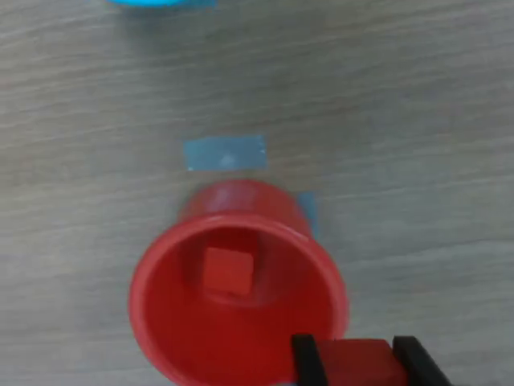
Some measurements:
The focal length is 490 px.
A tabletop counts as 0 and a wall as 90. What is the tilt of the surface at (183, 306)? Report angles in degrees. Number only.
87
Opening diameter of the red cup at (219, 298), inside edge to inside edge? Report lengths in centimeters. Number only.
8.4
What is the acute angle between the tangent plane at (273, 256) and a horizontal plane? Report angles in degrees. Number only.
12
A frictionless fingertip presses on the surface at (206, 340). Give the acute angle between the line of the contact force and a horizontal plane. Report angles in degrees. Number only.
1
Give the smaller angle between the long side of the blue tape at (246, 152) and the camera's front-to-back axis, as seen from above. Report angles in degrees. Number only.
85
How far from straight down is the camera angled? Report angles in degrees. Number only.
20
